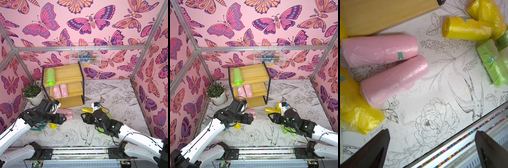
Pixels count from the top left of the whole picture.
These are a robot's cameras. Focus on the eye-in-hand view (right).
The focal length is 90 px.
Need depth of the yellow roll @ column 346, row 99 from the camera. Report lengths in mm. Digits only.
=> 185
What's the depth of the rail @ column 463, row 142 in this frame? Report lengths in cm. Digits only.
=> 30.0
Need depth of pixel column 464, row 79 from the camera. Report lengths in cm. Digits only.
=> 29.8
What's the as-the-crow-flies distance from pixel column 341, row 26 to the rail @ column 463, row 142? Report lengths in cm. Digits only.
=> 41.3
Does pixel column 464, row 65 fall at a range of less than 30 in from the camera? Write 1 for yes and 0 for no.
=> 1
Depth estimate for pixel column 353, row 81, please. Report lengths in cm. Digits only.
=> 20.5
